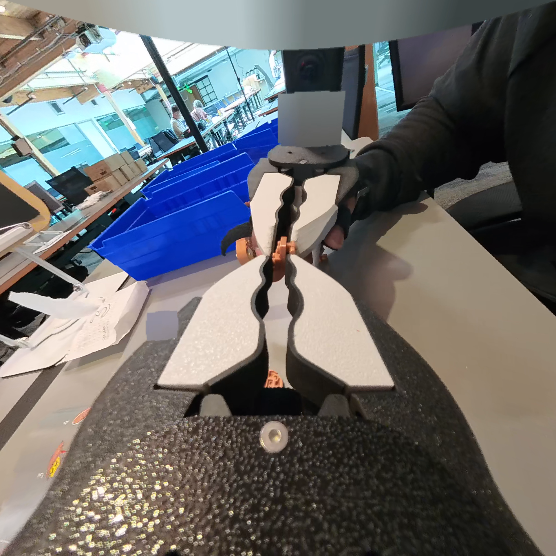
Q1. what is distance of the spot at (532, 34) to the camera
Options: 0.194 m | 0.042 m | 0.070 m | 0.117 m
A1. 0.194 m

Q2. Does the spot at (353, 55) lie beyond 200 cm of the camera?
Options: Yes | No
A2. No

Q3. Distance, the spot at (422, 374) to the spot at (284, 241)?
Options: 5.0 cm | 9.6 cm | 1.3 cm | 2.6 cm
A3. 9.6 cm

